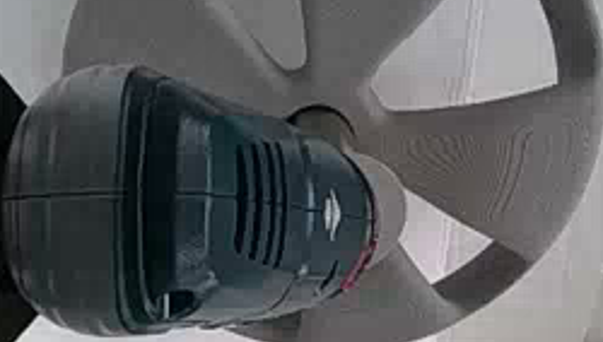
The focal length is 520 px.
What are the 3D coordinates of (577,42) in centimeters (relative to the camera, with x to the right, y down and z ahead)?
(13.2, -6.1, 26.3)

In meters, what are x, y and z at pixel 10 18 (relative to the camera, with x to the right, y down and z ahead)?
(-0.180, -0.095, 0.319)

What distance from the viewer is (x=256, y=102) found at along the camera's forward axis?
28.6 centimetres

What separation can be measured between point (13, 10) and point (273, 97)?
17.6 centimetres

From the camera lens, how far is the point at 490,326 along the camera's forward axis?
1183mm

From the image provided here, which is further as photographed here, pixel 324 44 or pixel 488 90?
pixel 488 90

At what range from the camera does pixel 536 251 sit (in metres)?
0.293

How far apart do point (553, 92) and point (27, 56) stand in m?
0.306

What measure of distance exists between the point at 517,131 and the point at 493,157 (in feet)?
0.055

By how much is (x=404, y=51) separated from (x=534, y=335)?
1.084 meters

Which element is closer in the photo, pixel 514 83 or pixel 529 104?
pixel 529 104

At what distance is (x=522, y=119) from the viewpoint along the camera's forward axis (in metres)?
0.262

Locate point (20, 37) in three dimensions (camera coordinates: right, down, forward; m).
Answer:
(-0.177, -0.084, 0.324)

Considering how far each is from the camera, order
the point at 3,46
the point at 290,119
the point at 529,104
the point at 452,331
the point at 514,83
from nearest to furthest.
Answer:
the point at 529,104 < the point at 290,119 < the point at 3,46 < the point at 514,83 < the point at 452,331

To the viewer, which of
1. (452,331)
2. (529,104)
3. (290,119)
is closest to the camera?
(529,104)

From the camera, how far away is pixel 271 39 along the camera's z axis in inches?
12.99

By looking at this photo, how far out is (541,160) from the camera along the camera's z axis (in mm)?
266

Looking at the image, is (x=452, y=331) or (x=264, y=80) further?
(x=452, y=331)

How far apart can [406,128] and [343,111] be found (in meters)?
0.035

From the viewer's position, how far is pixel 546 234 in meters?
0.286

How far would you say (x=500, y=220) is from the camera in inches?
11.17

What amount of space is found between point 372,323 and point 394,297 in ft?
0.080

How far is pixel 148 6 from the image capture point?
254mm
